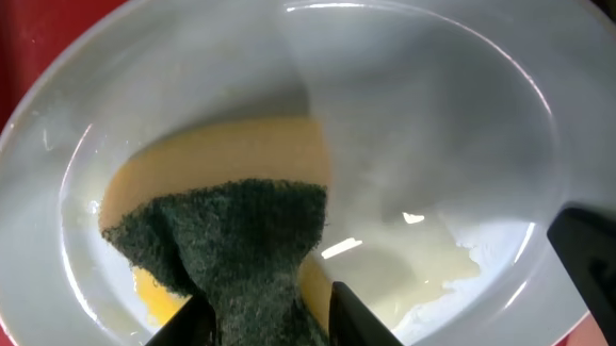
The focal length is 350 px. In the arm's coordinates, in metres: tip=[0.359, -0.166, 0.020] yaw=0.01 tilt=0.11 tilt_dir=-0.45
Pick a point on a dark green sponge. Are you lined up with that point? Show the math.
Dark green sponge: at (222, 239)
Spot straight below the gripper: (273, 301)
Offset right in the picture ≈ -0.013 m
Offset up in the picture ≈ 0.021 m
Picture right, in the arm's axes = (cos(yaw), sin(yaw)) = (cos(0.01), sin(0.01)) = (1.000, 0.010)
Picture up, in the arm's axes = (-sin(yaw), cos(yaw)) = (-0.010, 1.000)
Move = offset right * picture right + offset up * picture up = -0.013 * (1.000, 0.010) + 0.021 * (-0.010, 1.000) = (-0.013, 0.021) m
Goal = tip + move = (0.359, -0.166) + (-0.013, 0.021) = (0.346, -0.145) m
Length of the move = sqrt((-0.013)^2 + 0.021^2) = 0.025 m
Lined up (within 0.02 m)? 0.025 >= 0.02, so no
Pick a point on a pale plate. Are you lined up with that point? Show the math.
Pale plate: at (453, 78)
Spot straight below the gripper: (273, 301)
Offset right in the picture ≈ 0.051 m
Offset up in the picture ≈ 0.054 m
Picture right, in the arm's axes = (cos(yaw), sin(yaw)) = (cos(0.01), sin(0.01)) = (1.000, 0.010)
Picture up, in the arm's axes = (-sin(yaw), cos(yaw)) = (-0.010, 1.000)
Move = offset right * picture right + offset up * picture up = 0.051 * (1.000, 0.010) + 0.054 * (-0.010, 1.000) = (0.050, 0.055) m
Goal = tip + move = (0.359, -0.166) + (0.050, 0.055) = (0.409, -0.111) m
Length of the move = sqrt(0.050^2 + 0.055^2) = 0.074 m
Lined up (within 0.02 m)? 0.074 >= 0.02, so no
